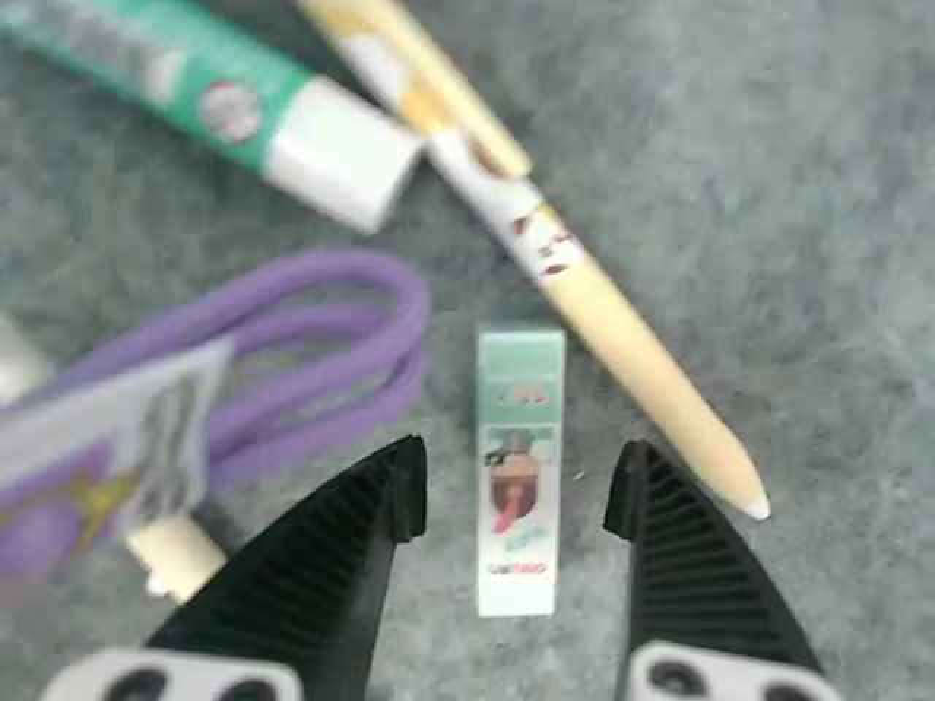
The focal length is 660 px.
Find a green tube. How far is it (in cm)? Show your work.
Location: (192, 81)
Edge pixels: (182, 129), (238, 29)
Span in the image = sqrt((238 - 182)^2 + (129 - 29)^2) = 115 px
Actual span ≈ 2.0 cm
Depth = focal length * actual span / span in the image = 660 * 2.0 / 115 = 11.5 cm
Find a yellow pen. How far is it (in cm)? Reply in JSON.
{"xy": [585, 279], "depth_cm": 12.6}
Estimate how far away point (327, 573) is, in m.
0.094
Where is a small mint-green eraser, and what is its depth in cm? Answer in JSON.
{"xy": [522, 504], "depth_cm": 13.8}
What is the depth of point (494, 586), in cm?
14.3
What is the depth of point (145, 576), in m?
0.149
